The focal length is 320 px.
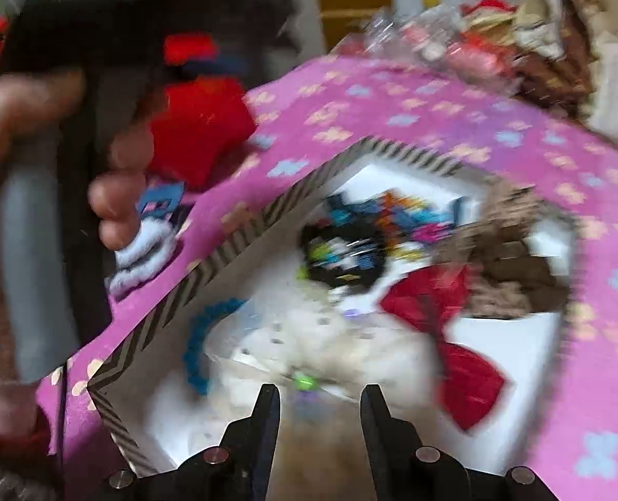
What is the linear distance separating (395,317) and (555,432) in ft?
0.419

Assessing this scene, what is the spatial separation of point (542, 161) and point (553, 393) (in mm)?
340

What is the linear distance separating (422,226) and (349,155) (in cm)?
10.6

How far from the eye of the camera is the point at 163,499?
5.4 centimetres

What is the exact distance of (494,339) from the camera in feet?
0.571

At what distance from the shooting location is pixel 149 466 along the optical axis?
129mm

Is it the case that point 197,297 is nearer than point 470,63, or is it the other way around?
point 197,297

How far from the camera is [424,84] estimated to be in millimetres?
560

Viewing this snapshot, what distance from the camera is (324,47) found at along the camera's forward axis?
1.209 m

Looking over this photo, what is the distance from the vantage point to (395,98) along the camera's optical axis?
49.6cm

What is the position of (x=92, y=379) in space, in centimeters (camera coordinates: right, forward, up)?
(-13.7, 15.3, -7.2)

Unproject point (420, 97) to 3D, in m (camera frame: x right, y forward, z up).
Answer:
(0.191, 0.498, 0.280)

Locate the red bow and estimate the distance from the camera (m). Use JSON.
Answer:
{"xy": [472, 385], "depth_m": 0.144}

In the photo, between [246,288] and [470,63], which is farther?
[470,63]

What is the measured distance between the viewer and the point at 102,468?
0.474 feet

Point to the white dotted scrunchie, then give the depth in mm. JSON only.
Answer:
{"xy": [312, 340], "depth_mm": 151}

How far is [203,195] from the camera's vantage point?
341 millimetres

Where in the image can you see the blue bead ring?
(198,339)

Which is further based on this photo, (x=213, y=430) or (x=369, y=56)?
(x=369, y=56)

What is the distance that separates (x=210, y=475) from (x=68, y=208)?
8.8 centimetres
